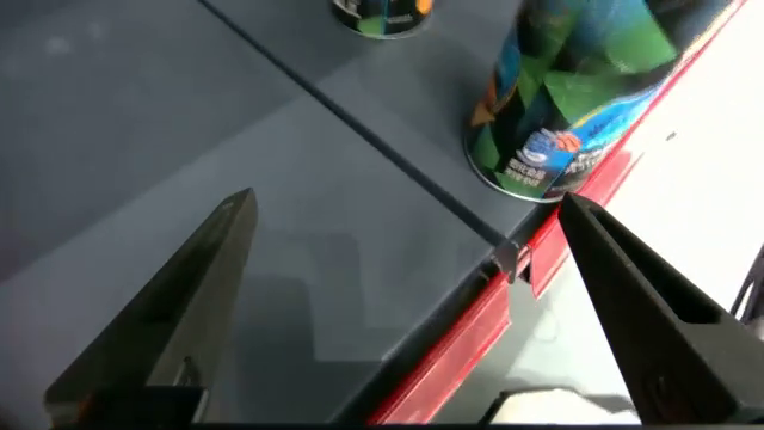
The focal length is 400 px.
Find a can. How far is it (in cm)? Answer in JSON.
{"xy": [380, 18], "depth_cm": 24.1}
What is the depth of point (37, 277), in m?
0.163
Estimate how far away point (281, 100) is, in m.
0.220
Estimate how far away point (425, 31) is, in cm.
25.8
